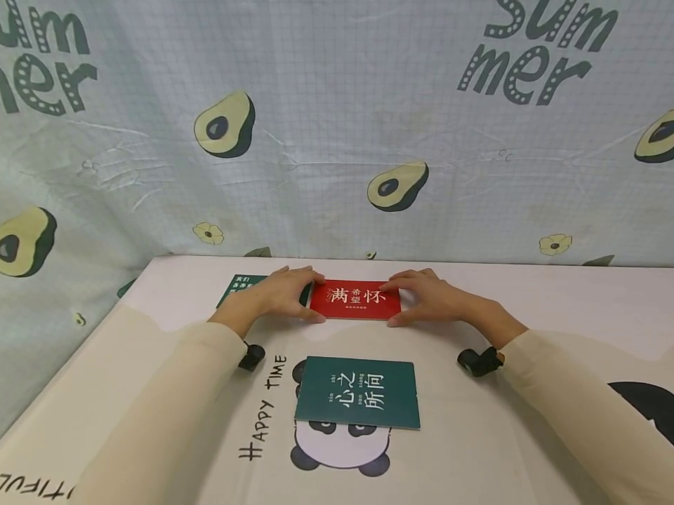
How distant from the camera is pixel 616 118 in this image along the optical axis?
0.447 metres

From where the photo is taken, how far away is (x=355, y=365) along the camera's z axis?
444 millimetres

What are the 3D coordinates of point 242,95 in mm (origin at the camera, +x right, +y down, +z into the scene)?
(-128, -236, 456)

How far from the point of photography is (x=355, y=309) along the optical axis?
0.526m

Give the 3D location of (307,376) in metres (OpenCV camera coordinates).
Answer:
(-0.038, 0.177, 0.431)

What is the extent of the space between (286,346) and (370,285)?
0.181 metres

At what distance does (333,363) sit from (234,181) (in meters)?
0.338

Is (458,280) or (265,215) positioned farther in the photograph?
(458,280)

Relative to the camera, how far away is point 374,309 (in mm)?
524

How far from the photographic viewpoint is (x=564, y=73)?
423mm

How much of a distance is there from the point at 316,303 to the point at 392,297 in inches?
4.77

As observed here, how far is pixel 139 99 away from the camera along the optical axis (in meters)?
0.442

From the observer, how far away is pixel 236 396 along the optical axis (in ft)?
1.348

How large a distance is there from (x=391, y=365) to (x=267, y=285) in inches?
8.02

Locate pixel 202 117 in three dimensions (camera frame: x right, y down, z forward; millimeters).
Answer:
(-185, -206, 463)

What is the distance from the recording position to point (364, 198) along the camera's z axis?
0.556 metres

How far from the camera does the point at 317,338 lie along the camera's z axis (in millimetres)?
478

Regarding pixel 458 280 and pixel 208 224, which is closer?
pixel 208 224

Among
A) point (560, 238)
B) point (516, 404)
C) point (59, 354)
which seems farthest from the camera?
point (560, 238)

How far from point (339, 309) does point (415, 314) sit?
0.394 feet

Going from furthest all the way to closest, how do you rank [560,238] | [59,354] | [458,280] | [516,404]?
[458,280] > [560,238] > [59,354] > [516,404]

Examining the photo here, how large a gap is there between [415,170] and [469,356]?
12.00 inches

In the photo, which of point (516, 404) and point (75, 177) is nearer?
point (516, 404)
